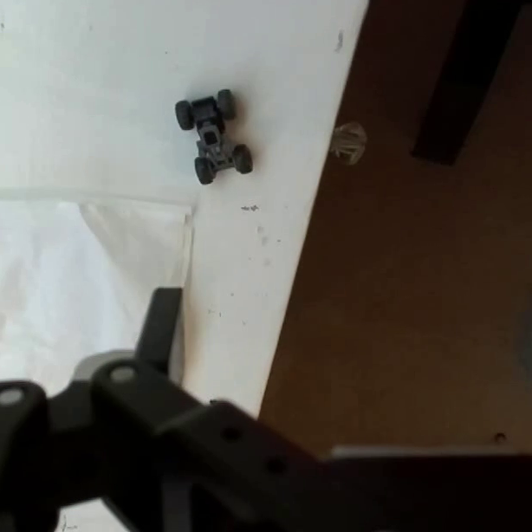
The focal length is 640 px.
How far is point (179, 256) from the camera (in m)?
0.304
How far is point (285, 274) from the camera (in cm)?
30.8
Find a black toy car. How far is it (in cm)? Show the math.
Position in the image: (204, 113)
Edge pixels: (202, 99), (224, 169)
Size in the image = √((224 − 202)² + (169 − 99)²) = 73 px
True size ≈ 3.2 cm
Distance = focal length × true size / size in the image = 640 × 3.2 / 73 = 28.1 cm
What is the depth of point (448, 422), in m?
1.225
